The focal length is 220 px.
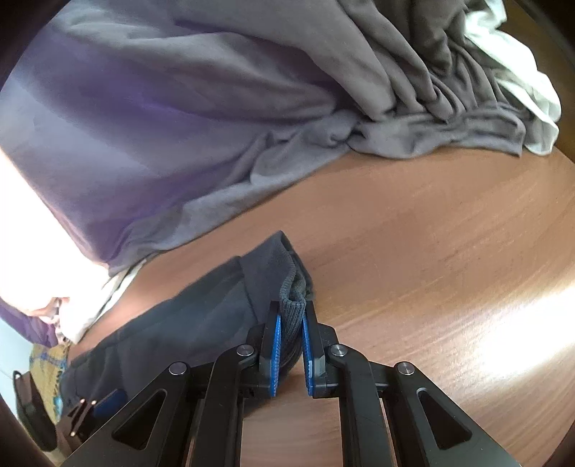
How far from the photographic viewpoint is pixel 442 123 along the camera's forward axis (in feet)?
0.582

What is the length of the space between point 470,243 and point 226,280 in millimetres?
197

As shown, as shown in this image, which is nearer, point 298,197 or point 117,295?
point 298,197

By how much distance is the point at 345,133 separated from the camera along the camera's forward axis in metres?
0.228

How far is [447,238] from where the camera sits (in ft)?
0.444

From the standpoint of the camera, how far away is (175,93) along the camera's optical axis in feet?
0.614

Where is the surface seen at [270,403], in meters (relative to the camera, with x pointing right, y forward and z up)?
(-0.012, 0.121, -0.106)

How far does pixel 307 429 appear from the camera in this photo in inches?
4.00

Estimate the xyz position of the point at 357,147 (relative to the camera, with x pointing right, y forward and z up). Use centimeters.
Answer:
(8.4, 24.0, 12.0)

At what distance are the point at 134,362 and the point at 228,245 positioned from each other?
0.615 feet

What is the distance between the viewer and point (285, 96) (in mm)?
198

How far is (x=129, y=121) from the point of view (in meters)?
0.193

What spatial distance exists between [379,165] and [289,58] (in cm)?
15.0

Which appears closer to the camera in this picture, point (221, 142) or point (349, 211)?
point (349, 211)

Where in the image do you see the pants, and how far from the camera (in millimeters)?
[201, 316], 170 millimeters

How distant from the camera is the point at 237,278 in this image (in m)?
0.173

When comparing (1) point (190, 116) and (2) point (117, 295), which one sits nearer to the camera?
(1) point (190, 116)

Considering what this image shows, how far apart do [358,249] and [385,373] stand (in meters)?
0.114
